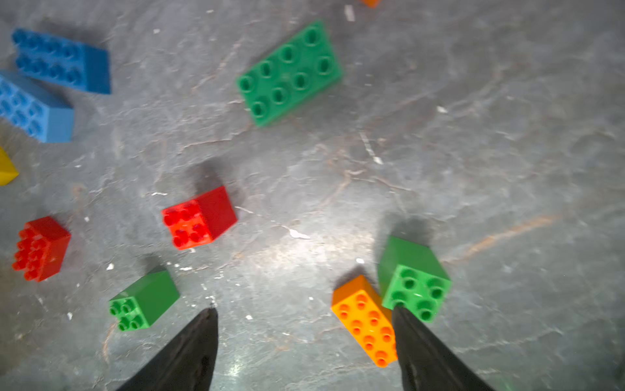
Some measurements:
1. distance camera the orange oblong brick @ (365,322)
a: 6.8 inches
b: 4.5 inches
a
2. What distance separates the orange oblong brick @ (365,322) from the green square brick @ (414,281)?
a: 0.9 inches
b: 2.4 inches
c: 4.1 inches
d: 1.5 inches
b
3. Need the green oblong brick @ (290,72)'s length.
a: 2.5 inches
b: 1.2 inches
a
